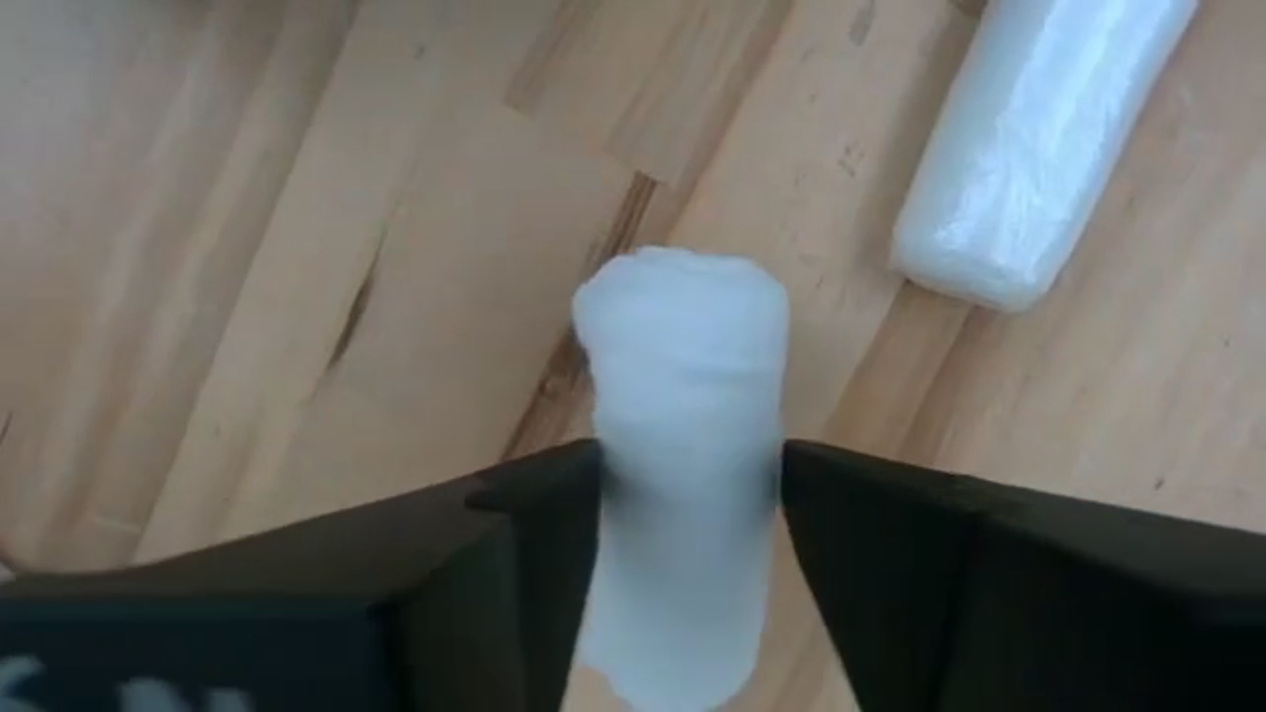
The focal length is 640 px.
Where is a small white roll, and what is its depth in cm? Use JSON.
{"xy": [1065, 58], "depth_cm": 10.4}
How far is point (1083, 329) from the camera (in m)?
0.130
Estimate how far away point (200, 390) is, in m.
0.138
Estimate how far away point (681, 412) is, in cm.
11.2
